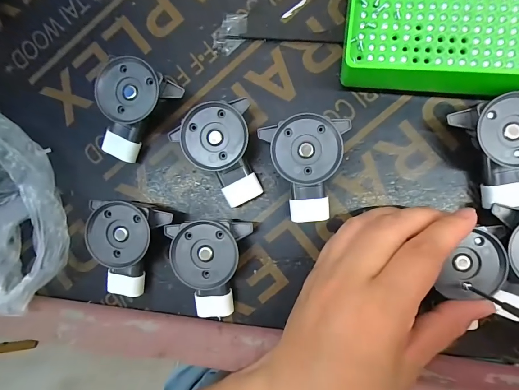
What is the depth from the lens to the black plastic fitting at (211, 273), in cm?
19.6
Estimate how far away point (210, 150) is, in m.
0.18
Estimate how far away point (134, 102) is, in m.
0.19
